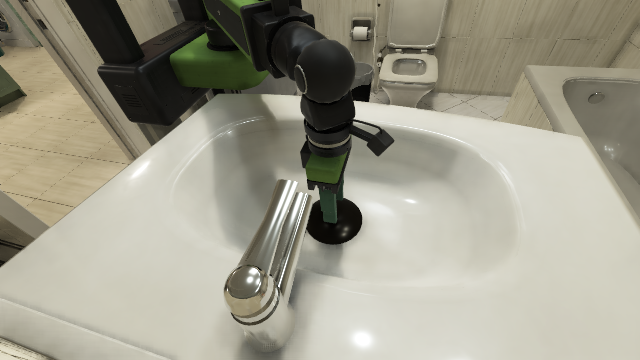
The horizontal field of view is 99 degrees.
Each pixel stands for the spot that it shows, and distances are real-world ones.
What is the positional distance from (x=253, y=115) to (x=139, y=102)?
0.348 m

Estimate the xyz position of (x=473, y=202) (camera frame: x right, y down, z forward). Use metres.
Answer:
(0.269, 0.039, 0.479)

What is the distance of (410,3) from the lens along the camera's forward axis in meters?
1.744

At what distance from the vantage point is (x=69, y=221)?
437mm

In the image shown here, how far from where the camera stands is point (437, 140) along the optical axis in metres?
0.526

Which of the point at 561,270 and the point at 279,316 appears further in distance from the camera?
the point at 561,270

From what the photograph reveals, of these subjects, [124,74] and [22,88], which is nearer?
[124,74]

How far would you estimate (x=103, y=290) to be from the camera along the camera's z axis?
13.78 inches

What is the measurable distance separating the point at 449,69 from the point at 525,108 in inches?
32.28

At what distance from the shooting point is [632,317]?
28.5 cm

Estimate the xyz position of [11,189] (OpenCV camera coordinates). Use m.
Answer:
(-2.044, 0.063, 1.811)

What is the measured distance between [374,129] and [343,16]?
1878 millimetres

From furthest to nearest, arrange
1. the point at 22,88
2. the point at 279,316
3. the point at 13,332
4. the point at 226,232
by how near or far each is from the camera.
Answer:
the point at 22,88 > the point at 226,232 > the point at 13,332 > the point at 279,316

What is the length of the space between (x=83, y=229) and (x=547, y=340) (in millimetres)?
620

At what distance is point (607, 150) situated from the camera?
4.918ft

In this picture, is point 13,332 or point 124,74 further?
point 124,74

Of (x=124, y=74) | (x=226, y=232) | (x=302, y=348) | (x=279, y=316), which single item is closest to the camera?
(x=279, y=316)

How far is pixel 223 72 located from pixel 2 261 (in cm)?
130.2

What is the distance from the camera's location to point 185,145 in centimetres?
56.0

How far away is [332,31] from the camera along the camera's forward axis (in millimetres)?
2163

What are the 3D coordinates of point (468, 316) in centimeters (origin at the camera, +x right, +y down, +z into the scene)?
(16.1, 14.8, 29.7)

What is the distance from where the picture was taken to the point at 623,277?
0.314m

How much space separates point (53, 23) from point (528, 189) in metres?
1.989
